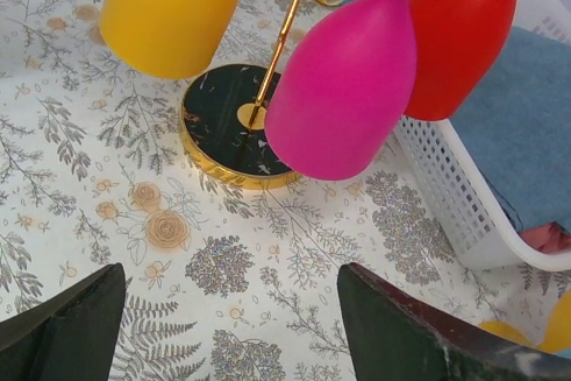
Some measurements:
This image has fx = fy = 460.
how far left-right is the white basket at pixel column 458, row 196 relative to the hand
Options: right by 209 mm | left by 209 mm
right by 209 mm
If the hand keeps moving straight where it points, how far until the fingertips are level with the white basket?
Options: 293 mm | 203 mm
203 mm
